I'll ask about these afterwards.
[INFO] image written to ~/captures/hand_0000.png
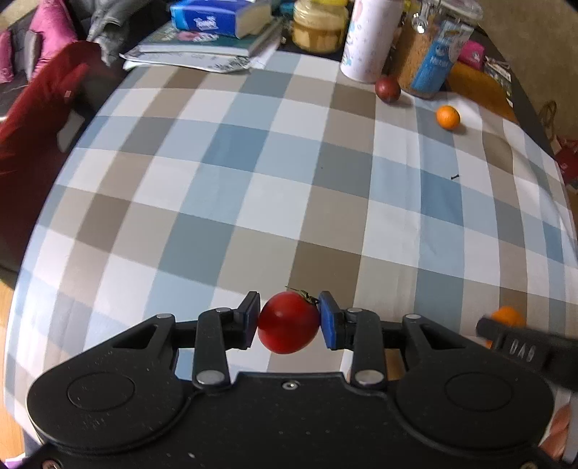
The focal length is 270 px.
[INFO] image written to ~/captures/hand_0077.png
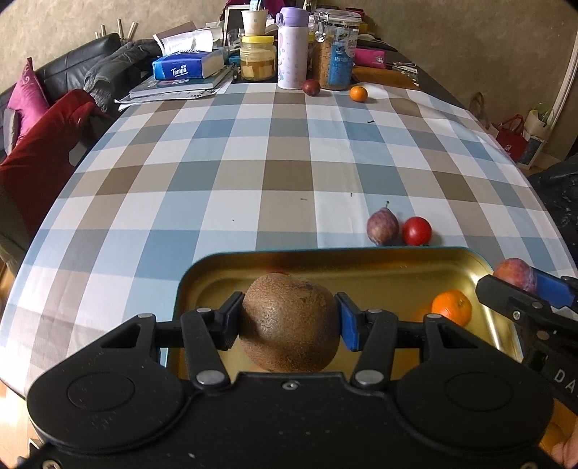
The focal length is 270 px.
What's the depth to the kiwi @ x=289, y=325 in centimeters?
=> 11.5 centimeters
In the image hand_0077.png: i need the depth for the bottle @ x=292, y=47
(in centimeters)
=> 46.2 centimeters
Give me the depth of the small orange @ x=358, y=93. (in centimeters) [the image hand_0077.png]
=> 49.5 centimeters
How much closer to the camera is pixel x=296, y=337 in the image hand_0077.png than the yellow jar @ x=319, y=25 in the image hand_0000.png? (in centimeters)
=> 21.1 centimeters
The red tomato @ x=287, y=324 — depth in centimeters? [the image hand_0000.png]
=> 13.3 centimeters
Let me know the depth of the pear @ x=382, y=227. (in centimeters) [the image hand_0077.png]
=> 26.3 centimeters
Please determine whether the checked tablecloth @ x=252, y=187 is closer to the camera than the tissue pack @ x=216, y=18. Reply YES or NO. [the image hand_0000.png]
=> YES
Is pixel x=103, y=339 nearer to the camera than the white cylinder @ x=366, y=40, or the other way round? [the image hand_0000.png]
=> pixel x=103, y=339
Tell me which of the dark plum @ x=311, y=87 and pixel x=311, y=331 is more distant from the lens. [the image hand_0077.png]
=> the dark plum @ x=311, y=87
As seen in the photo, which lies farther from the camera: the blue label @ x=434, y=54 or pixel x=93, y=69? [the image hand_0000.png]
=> pixel x=93, y=69
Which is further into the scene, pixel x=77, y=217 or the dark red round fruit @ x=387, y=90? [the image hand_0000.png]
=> the dark red round fruit @ x=387, y=90
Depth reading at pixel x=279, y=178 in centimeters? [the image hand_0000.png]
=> 28.7 centimeters
